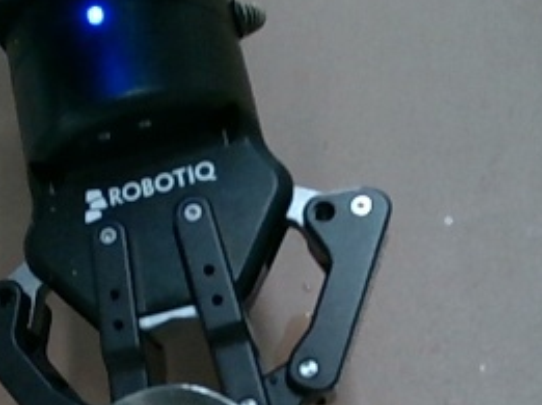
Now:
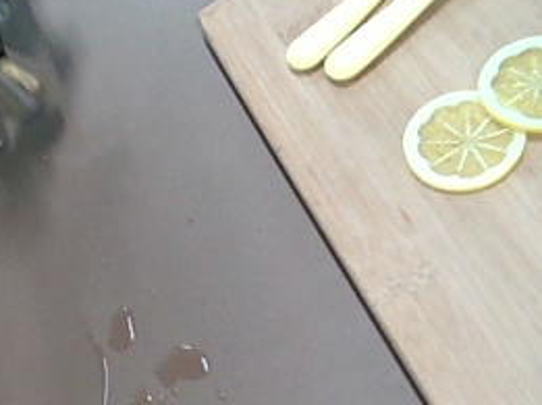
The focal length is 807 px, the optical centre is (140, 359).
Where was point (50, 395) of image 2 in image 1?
out of view
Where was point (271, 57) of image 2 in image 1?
out of view
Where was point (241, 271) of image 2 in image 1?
[510, 329]
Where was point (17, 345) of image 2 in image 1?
hidden
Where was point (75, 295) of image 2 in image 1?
hidden
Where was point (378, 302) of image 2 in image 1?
out of view
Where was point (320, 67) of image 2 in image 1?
out of view
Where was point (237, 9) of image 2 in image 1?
out of view
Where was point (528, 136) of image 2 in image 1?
out of view
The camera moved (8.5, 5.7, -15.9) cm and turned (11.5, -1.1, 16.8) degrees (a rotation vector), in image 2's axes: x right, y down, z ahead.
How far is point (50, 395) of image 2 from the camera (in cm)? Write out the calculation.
In image 1: out of view, so can't triangulate
Estimated depth ≈ 47.4 cm
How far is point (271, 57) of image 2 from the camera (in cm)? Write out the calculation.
In image 1: out of view, so can't triangulate
Estimated depth ≈ 47.2 cm
